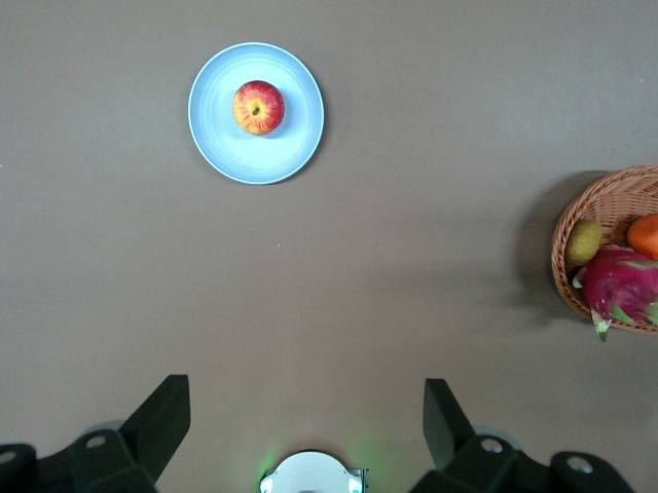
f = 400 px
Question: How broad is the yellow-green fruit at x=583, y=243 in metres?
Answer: 0.045 metres

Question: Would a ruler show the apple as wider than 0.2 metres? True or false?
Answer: false

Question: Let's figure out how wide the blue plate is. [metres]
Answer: 0.197 metres

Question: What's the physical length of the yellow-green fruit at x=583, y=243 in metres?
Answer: 0.070 metres

